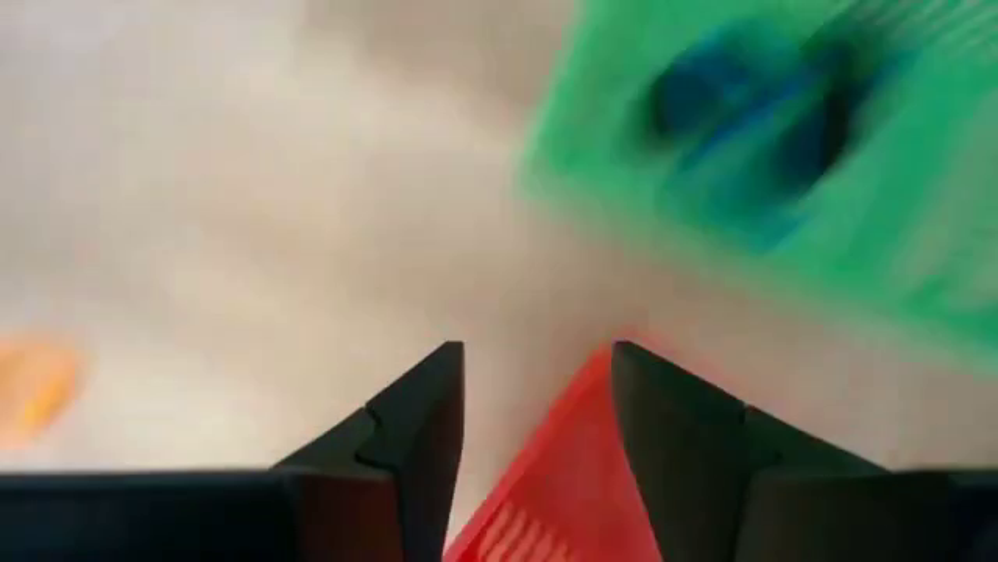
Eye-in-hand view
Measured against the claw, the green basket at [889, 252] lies right.
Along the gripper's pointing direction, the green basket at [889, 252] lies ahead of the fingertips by 8.6 cm.
